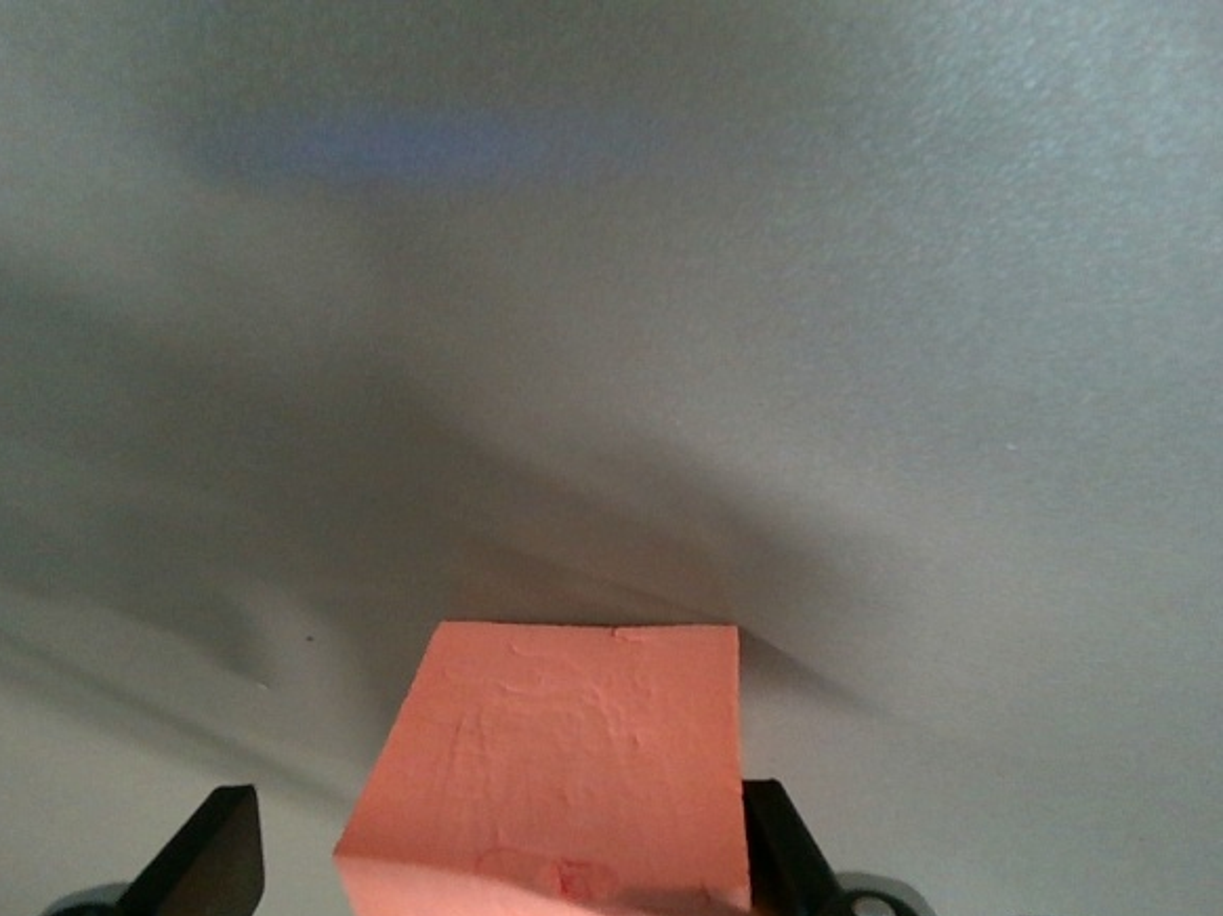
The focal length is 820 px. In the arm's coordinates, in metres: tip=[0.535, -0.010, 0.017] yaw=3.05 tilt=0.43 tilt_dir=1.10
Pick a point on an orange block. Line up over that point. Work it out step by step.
Orange block: pixel (543, 845)
Spot straight below the gripper: (502, 803)
Gap right in the image ≈ 0.014 m
Gap up in the image ≈ 0.025 m (measured in the arm's xy plane; from this camera angle, the point appears below the landing spot)
Image right, in the arm's axes = (cos(yaw), sin(yaw)) = (cos(3.05), sin(3.05)) = (-0.996, 0.091)
Image up, in the arm's axes = (-sin(yaw), cos(yaw)) = (-0.091, -0.996)
Move = gap right × image right + gap up × image up = 0.014 × (-0.996, 0.091) + 0.025 × (-0.091, -0.996) = (-0.016, -0.024) m
Goal = tip + move = (0.535, -0.010) + (-0.016, -0.024) = (0.519, -0.034) m
Length of the move = √((-0.016)² + (-0.024)²) = 0.029 m
Already lined up (within 0.02 m)? 0.029 ≥ 0.02, so no
